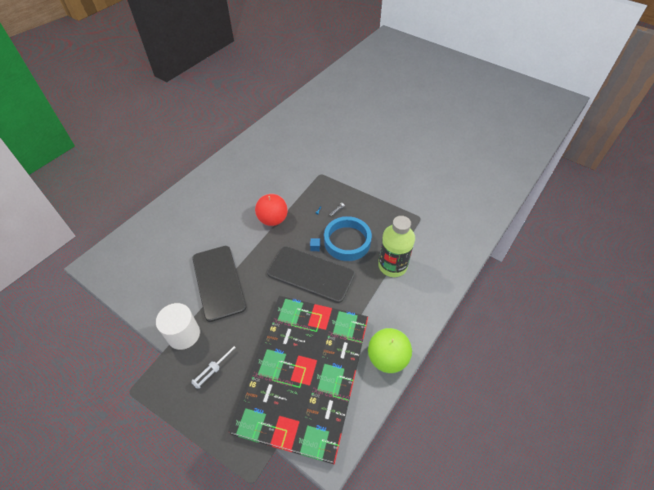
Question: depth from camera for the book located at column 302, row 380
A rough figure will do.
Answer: 693 mm

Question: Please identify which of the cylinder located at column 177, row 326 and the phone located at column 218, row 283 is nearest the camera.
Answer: the cylinder

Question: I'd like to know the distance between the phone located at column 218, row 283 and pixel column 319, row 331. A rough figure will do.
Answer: 213 mm

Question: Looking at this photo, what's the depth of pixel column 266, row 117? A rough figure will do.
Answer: 1118 mm

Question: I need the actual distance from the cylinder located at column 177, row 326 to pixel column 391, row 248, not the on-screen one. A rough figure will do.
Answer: 379 mm

